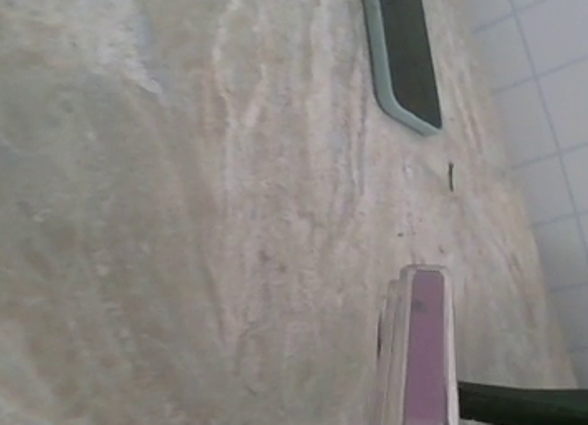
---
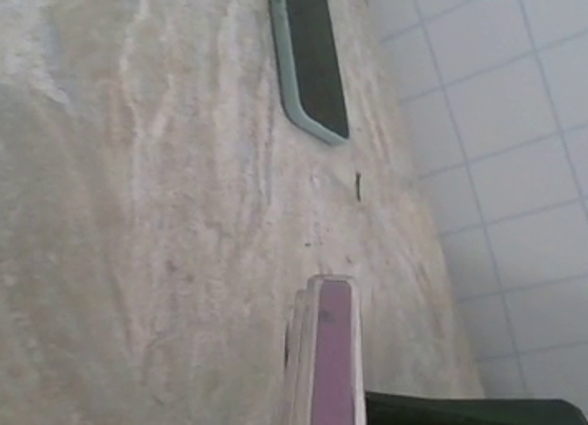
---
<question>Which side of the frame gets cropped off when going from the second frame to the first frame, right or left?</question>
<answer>Right.</answer>
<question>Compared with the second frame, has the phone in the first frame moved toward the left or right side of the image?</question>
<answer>Right.</answer>
